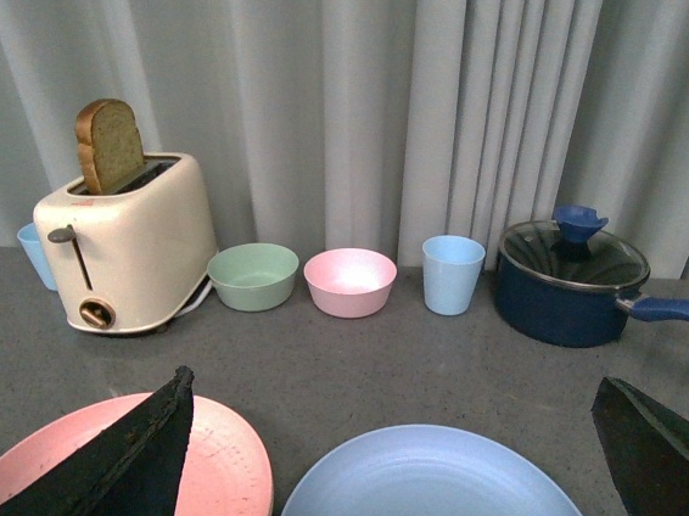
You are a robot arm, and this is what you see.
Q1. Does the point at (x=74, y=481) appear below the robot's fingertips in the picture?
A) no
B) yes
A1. B

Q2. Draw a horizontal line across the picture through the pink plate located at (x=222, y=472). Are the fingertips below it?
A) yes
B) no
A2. B

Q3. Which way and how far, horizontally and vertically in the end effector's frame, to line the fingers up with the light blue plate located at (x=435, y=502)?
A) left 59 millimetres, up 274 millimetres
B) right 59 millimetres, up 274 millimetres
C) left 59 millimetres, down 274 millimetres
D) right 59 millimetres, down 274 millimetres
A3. D

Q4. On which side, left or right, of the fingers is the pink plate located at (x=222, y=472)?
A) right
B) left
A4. B

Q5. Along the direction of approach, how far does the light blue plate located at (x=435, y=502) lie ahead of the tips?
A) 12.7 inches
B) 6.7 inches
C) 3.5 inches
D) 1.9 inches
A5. B

